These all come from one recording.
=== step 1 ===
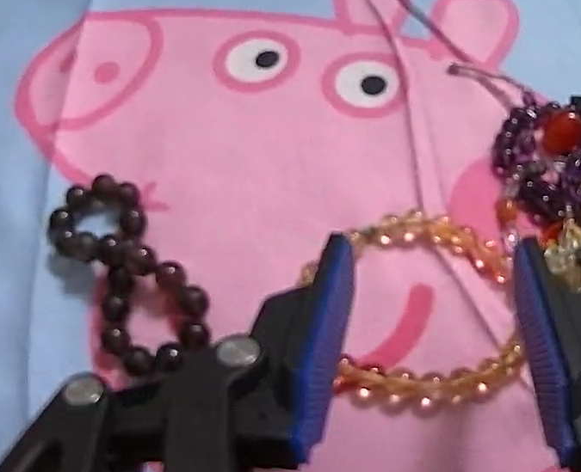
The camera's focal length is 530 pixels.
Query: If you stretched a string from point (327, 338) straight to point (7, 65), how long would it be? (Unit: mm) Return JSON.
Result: {"value_mm": 192}
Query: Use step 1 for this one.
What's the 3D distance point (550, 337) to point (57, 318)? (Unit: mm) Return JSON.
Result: {"value_mm": 133}
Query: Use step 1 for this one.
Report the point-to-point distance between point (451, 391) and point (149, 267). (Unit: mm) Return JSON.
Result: {"value_mm": 89}
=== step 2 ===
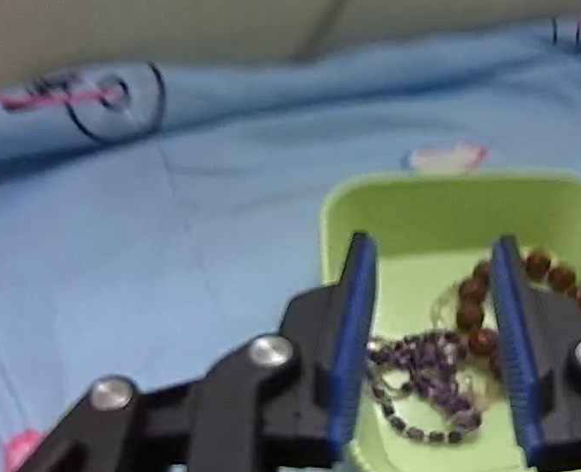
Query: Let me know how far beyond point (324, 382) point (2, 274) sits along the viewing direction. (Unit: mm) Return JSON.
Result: {"value_mm": 213}
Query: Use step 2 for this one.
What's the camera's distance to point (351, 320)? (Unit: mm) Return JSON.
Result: {"value_mm": 93}
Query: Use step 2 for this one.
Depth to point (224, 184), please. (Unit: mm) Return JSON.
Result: {"value_mm": 343}
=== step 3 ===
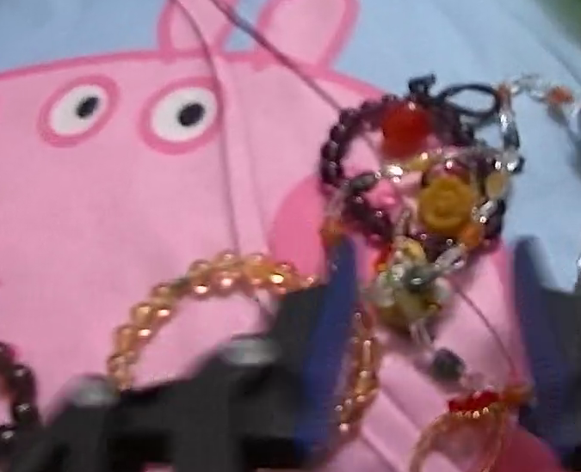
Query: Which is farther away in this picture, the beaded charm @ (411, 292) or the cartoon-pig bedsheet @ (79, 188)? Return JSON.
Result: {"value": "cartoon-pig bedsheet"}
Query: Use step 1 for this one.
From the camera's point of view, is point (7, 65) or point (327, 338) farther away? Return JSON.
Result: {"value": "point (7, 65)"}
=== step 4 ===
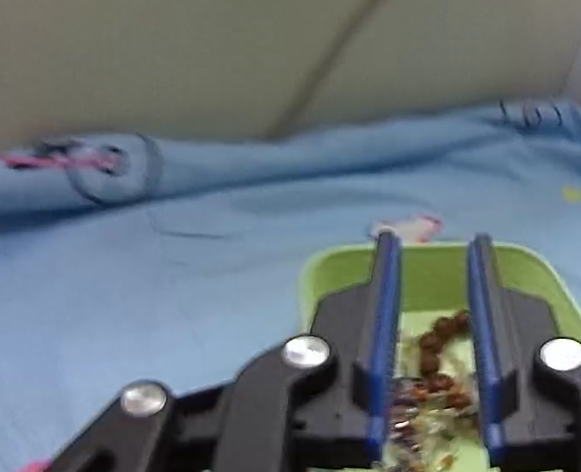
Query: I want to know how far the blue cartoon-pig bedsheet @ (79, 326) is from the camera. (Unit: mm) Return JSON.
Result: {"value_mm": 327}
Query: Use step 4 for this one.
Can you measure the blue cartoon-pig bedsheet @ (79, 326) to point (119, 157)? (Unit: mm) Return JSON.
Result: {"value_mm": 127}
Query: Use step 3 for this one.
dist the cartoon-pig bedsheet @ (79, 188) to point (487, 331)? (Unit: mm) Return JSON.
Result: {"value_mm": 132}
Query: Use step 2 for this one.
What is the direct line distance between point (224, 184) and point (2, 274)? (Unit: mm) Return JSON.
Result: {"value_mm": 159}
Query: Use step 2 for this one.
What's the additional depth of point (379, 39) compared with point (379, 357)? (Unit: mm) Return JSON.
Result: {"value_mm": 150}
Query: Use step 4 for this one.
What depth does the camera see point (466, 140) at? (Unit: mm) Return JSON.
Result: {"value_mm": 495}
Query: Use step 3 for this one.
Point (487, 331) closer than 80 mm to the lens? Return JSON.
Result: {"value": false}
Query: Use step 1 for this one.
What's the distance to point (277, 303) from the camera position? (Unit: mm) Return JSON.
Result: {"value_mm": 102}
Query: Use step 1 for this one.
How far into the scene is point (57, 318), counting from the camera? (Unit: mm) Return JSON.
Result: {"value_mm": 149}
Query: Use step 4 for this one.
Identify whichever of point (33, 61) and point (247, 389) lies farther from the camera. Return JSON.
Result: {"value": "point (33, 61)"}
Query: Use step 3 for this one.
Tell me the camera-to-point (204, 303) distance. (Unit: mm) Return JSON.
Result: {"value_mm": 143}
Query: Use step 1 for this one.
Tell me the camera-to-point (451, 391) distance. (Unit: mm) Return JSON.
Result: {"value_mm": 134}
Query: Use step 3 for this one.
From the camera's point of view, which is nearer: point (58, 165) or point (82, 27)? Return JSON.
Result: {"value": "point (58, 165)"}
